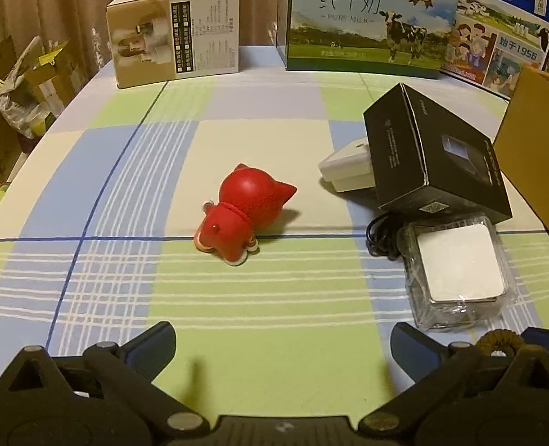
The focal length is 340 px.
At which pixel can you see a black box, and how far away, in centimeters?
(436, 159), 18.7 centimeters

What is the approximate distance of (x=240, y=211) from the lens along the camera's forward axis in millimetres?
222

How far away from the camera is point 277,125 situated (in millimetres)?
356

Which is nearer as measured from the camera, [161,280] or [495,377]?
[495,377]

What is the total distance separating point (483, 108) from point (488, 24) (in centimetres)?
16.8

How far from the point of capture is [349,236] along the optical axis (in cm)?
25.1

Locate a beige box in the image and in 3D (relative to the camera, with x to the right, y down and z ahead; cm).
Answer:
(175, 34), at (-13.4, -25.7, 39.1)

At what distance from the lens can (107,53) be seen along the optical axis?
1.21 metres

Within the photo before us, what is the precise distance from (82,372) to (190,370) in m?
0.11

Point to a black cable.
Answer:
[382,237]

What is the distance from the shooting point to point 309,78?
0.45m

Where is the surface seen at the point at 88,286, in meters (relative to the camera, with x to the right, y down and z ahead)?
(-0.133, 0.043, 0.212)

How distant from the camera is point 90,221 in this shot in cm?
25.4

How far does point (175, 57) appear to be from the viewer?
0.42 meters

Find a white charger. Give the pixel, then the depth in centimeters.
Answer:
(346, 168), 25.8 centimeters

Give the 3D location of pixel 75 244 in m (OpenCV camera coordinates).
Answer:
(-0.160, 0.015, 0.237)

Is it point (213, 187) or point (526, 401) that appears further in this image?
point (213, 187)

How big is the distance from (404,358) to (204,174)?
0.23 meters

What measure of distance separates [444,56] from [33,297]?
0.64 metres

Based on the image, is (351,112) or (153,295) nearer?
(153,295)

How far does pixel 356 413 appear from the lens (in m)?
0.16
